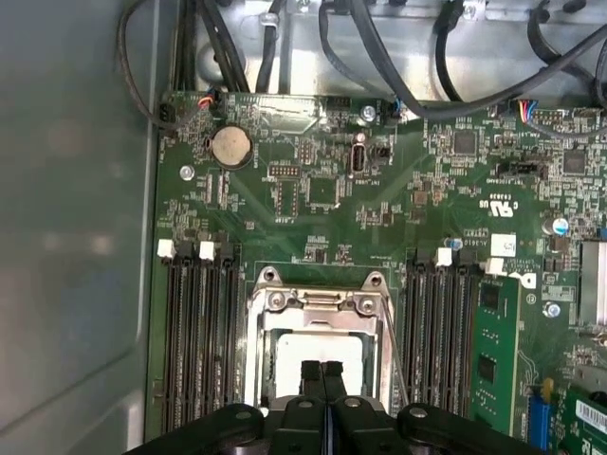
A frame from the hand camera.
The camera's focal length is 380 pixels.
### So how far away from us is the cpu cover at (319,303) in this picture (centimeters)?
Depth: 19.1 cm.

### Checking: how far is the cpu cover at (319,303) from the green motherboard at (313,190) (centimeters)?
I'd say 5.9 cm.

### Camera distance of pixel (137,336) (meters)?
Close to 0.190 m.

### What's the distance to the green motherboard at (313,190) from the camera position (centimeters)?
Depth: 19.8 cm.

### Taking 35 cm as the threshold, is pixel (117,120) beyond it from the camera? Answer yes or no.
No.

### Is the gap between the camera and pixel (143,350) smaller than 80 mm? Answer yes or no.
No.

